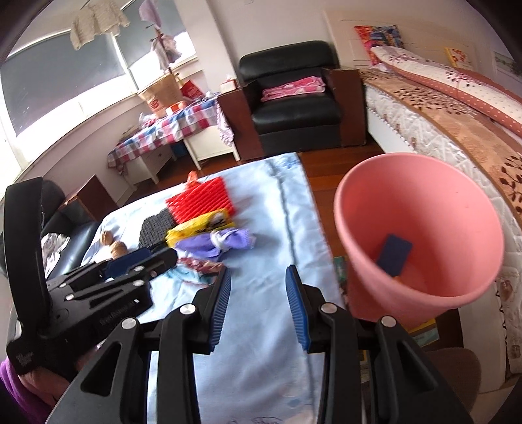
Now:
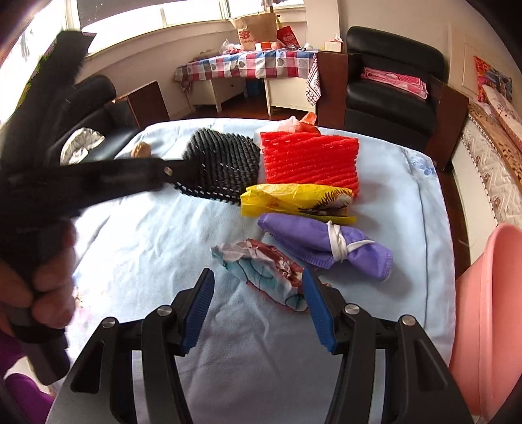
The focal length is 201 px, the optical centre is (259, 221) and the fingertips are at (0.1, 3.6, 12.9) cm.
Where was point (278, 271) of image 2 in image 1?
[189, 267]
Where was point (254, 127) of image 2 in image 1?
[171, 195]
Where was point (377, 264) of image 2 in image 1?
[241, 240]
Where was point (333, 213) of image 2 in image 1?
[217, 225]
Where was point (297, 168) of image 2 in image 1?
[192, 210]
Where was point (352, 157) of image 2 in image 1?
[221, 189]
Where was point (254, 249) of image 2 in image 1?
[178, 261]
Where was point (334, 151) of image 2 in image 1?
[209, 190]
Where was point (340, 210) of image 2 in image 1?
[222, 222]
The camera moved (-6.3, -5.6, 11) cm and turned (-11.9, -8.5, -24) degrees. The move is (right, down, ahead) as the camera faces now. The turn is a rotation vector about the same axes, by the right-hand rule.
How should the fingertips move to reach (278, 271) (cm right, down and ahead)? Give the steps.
Same point in image 1: (189, 267)
Lens distortion: small
With the camera's turn undone = (189, 267) rotated by (11.9, 8.5, 24) degrees = (217, 200)
Shift in y = 200 - 271 = -71 px
Pixels from centre = 200 - 221 = -21 px
Depth = (focal length * move down - pixels from centre * move ahead) / shift = (201 * (-5.6) - (-21) * 11) / (-71) = (-1125.6 - (-231)) / (-71) = -894.6 / (-71) = 12.6 cm
Right of the camera = (x - centre x) * depth / focal length = (278 - 259) * 12.6 / 201 = 1.2 cm
Down from the camera = (y - centre y) * depth / focal length = (271 - 221) * 12.6 / 201 = 3.1 cm
From the fingertips = (right, down, depth) - fingertips = (1.2, 3.1, 12.6) - (0.1, 3.6, 12.9) = (1.1, -0.5, -0.3) cm
Is that point where the fingertips would close? yes
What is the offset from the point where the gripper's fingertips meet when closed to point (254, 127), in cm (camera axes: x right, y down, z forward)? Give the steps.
Same point in image 1: (171, 195)
Lens distortion: too large to triangulate
Depth by eye ≈ 26.1 cm
Right of the camera ≈ -0.7 cm
Down from the camera ≈ -13.2 cm
From the fingertips = (right, down, depth) - fingertips = (-0.7, -13.2, 26.1) - (0.1, 3.6, 12.9) = (-0.8, -16.8, 13.2) cm
Is that point where the fingertips would close? no
